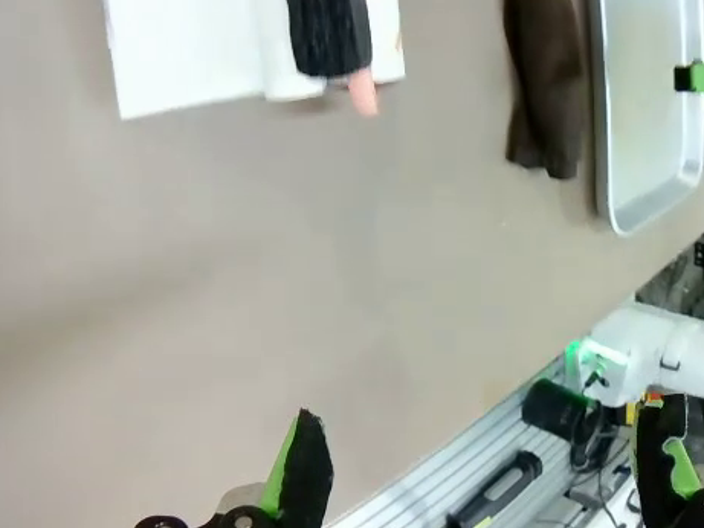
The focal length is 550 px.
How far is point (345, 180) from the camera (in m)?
0.36
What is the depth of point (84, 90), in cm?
23.5
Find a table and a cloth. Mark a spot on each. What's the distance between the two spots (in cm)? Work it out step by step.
Table: at (249, 263), depth ≈ 32.2 cm
Cloth: at (544, 80), depth ≈ 44.5 cm
Difference in the image plane ≈ 25.2 cm
Depth difference = 44.5 - 32.2 = 12.3 cm
Straight-line distance = √(difference in the image plane² + depth difference²) = √(25.2² + 12.3²) = 28.0 cm
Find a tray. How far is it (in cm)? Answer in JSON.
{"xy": [649, 63], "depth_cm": 62.3}
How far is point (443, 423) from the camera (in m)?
0.48
